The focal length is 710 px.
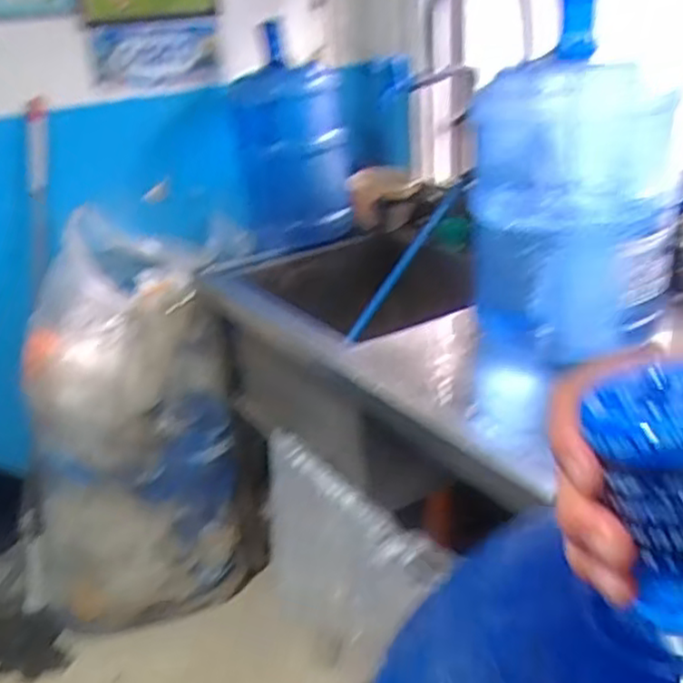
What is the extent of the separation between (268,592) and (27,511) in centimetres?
61.9

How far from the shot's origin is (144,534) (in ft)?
5.30

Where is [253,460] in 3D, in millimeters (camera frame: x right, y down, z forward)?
(-211, 284, 1667)

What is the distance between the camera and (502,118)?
2.950 feet

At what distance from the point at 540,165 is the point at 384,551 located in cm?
62.3

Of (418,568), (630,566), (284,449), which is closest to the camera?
(630,566)

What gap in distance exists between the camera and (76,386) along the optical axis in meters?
1.48

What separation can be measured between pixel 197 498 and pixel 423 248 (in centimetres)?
77.6

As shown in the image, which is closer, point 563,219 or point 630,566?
point 630,566

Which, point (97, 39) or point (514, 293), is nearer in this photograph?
point (514, 293)

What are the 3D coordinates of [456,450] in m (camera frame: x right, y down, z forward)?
(0.133, 0.128, 0.836)

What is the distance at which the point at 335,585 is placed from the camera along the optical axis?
1.29 metres

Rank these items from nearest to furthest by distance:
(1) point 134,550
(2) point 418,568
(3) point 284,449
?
(2) point 418,568, (3) point 284,449, (1) point 134,550

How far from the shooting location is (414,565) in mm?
1096

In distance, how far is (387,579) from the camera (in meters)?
1.13

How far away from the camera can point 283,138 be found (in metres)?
1.52

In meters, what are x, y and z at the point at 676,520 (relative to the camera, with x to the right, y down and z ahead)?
(0.100, 0.054, 0.221)

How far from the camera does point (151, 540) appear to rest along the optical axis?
1.63m

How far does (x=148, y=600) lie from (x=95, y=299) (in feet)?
2.41

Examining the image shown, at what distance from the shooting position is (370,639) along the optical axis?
1084mm

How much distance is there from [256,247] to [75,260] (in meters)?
0.45

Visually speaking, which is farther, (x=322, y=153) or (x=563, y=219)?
(x=322, y=153)

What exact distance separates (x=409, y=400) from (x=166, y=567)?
971mm
